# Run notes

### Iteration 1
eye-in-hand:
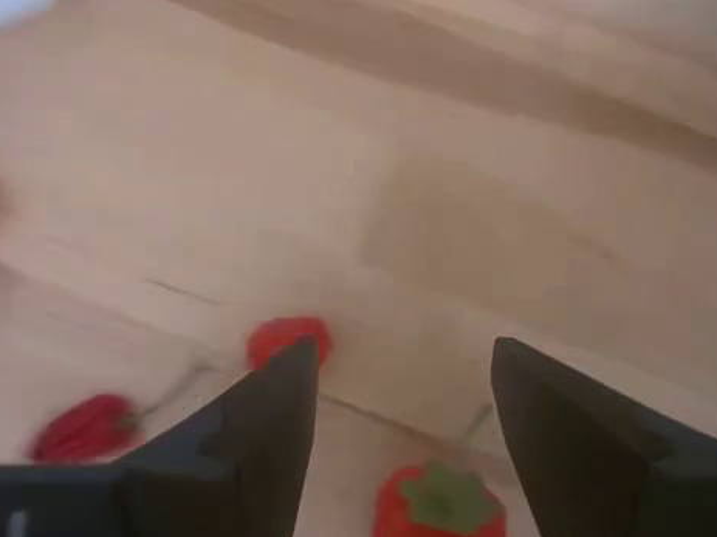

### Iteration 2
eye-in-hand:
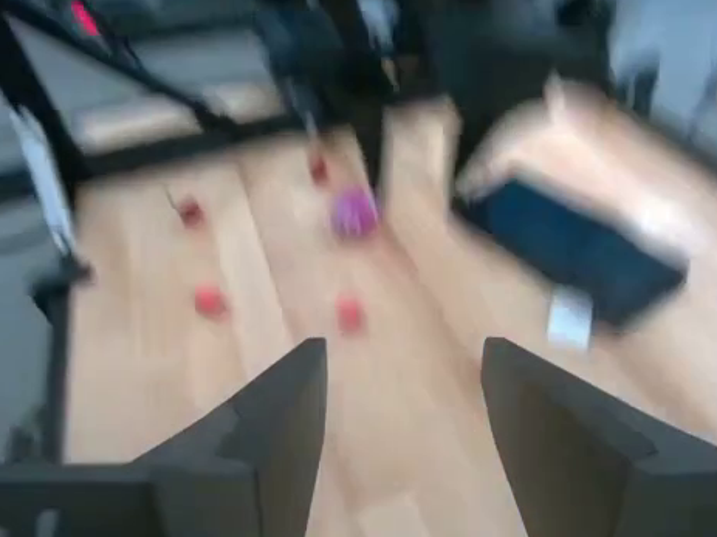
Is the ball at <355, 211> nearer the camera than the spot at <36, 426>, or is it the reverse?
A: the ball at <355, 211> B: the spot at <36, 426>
B

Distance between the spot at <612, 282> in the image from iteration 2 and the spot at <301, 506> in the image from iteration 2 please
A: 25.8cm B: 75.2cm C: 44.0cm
C

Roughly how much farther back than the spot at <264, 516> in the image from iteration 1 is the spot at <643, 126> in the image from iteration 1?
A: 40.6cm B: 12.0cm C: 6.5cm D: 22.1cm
B

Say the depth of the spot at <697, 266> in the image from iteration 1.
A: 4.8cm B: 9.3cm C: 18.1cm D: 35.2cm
C

